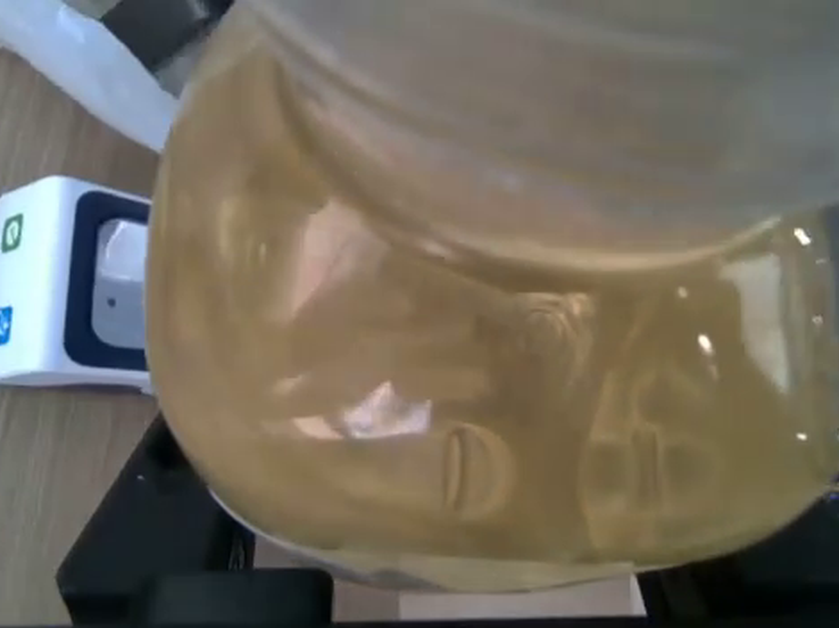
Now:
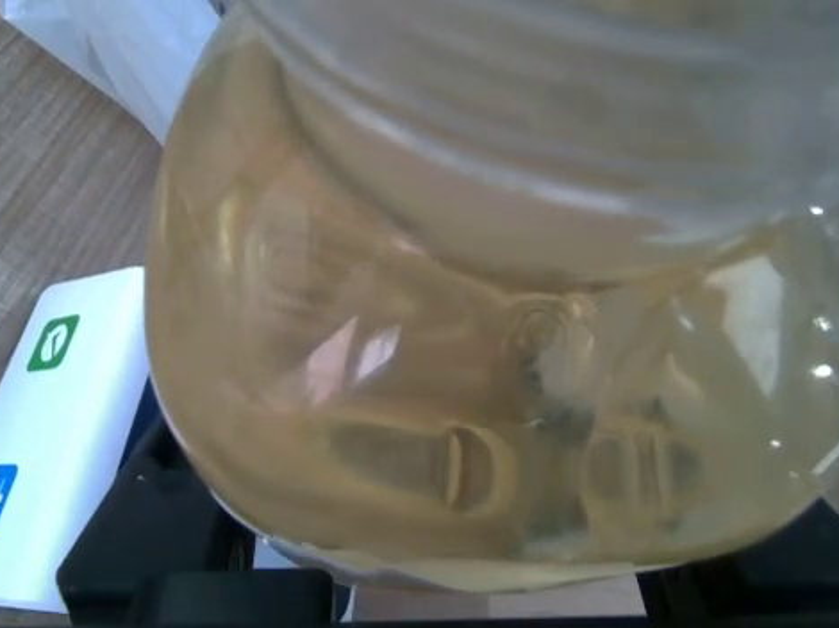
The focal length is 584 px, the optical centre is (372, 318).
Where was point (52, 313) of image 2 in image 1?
[6, 214]
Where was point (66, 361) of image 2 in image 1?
[23, 241]
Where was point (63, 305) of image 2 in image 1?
[13, 208]
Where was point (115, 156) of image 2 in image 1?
[18, 90]
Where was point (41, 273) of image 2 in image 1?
out of view
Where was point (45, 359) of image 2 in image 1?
[10, 243]
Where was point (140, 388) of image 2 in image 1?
[68, 251]
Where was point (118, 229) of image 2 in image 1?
[37, 146]
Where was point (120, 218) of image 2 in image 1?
[36, 137]
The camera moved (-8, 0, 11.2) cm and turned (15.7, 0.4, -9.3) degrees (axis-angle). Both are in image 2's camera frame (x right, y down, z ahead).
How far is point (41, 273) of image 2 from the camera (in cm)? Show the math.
In image 1: out of view, so can't triangulate
Depth by eye ≈ 20.7 cm
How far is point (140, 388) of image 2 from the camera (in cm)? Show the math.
In image 1: (68, 251)
Lens distortion: small
With the camera's turn undone = (68, 251) rotated by (-15.7, -0.4, 9.3) degrees = (66, 362)
Disparity in x = 66 - 140 = -74 px
Pixels from centre = 66 - 372 = -306 px
Depth = (focal length × move right - pixels from centre × move ahead) / disparity = (584 × (-8) - (-306) × 11.2) / (-74) = (-4672 - (-3427.2)) / (-74) = -1244.8 / (-74) = 16.8 cm
